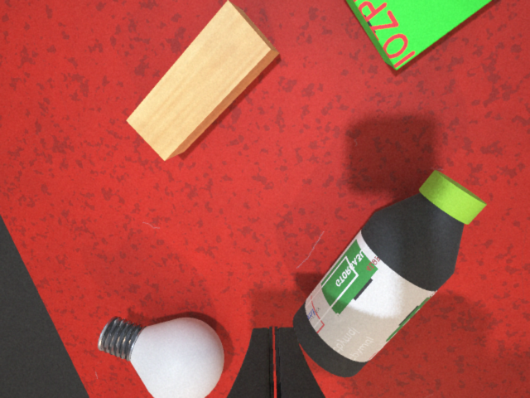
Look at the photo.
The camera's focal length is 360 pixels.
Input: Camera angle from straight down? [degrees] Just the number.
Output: 21
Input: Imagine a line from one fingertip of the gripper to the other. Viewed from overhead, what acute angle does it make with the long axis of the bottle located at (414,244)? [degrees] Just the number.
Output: 58
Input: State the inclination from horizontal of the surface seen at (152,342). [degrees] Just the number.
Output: 64
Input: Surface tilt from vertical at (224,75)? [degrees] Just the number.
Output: 90
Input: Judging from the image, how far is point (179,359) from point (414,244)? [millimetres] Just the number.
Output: 161
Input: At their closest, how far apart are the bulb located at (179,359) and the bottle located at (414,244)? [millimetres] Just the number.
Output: 60
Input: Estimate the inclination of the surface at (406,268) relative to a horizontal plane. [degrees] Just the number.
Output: 9
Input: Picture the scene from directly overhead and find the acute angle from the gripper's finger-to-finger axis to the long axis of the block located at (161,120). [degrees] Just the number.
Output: 42
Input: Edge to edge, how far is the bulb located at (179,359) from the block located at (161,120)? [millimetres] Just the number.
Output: 116
